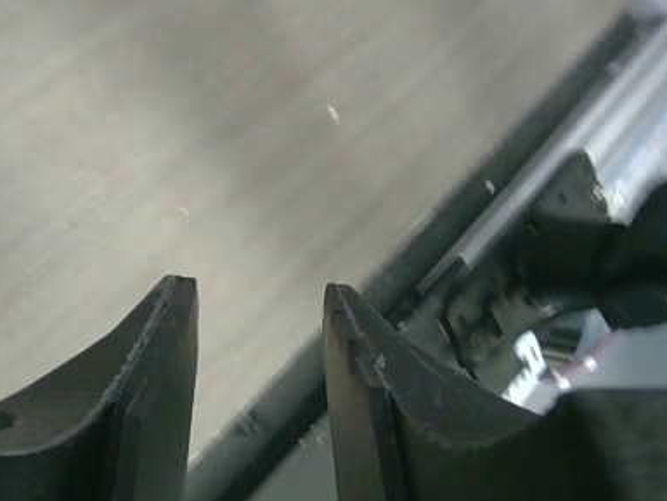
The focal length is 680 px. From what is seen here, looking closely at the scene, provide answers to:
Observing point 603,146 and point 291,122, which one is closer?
point 291,122

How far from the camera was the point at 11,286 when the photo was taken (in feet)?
0.924

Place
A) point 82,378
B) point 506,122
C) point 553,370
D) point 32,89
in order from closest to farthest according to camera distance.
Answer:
1. point 82,378
2. point 32,89
3. point 506,122
4. point 553,370

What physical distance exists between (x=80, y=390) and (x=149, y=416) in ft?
0.042

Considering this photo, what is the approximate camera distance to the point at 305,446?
0.392m

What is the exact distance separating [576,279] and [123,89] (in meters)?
0.311

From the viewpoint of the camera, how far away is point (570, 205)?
538 millimetres

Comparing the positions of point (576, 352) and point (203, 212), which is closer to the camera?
point (203, 212)

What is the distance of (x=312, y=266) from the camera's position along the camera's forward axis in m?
0.389

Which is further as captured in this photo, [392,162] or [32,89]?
[392,162]

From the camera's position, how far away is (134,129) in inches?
12.35

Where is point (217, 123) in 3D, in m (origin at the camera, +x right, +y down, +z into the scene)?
(-0.060, -0.065, 0.343)

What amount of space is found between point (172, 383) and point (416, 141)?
347 millimetres

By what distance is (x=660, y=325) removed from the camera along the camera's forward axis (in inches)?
16.22

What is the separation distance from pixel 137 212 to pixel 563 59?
37.9cm

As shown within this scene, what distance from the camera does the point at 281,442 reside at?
393mm

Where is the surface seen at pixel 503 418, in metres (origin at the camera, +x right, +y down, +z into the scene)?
(0.018, 0.018, 0.075)

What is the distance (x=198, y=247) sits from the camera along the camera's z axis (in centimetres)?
34.0

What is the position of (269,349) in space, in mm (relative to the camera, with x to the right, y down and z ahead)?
(-35, 53, 372)

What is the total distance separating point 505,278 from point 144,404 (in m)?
0.423

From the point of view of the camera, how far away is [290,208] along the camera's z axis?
37.7 cm

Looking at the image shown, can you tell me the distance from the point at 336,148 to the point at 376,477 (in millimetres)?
322

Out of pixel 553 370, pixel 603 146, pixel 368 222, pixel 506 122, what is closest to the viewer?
pixel 368 222
